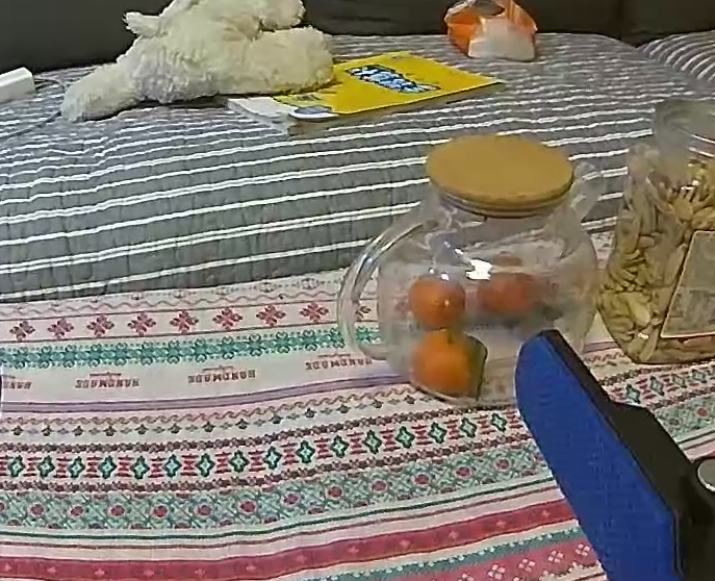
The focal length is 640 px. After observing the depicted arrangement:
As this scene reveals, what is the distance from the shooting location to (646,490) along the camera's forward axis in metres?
0.074

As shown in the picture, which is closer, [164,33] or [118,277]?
[118,277]

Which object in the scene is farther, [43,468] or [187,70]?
[187,70]

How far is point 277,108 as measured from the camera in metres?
0.581

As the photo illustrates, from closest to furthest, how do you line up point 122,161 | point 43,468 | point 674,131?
1. point 43,468
2. point 674,131
3. point 122,161

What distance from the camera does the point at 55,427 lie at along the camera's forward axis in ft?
1.128

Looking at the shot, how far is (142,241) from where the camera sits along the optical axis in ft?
1.496

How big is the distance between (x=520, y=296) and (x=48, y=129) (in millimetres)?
512

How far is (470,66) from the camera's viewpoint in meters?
0.744

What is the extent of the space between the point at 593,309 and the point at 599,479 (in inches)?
12.04

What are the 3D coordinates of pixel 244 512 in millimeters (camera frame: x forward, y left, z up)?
(307, 53, -113)

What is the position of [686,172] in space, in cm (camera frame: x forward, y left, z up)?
(34.6, -20.0, 6.1)

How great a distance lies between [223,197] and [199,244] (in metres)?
0.041

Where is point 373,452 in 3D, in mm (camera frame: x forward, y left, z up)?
(341, -10, -88)

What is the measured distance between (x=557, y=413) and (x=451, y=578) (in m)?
0.207

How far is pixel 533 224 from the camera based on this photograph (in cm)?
33.2

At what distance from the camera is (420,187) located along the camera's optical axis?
49.6 cm

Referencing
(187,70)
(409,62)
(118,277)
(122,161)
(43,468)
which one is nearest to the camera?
(43,468)

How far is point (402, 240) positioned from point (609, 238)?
234mm

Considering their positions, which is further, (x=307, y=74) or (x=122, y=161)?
(x=307, y=74)

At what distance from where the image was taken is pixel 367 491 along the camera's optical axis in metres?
0.319

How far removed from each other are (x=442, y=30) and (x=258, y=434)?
74.2cm

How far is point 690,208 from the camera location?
1.123 feet
